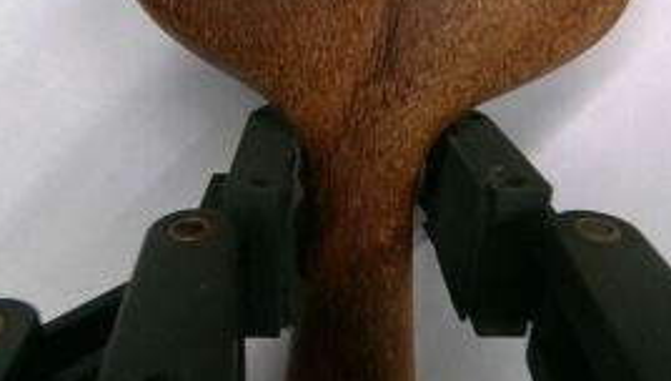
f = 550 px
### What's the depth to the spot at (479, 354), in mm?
I'd estimate 116 millimeters.

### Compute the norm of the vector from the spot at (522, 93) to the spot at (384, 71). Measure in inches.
2.0 inches or so.

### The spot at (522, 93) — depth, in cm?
Roughly 11.1 centimeters.

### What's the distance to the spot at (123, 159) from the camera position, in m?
I'd say 0.111 meters.

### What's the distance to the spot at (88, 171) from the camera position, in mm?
It's 112 millimeters away.

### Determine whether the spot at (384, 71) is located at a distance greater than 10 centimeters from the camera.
No.

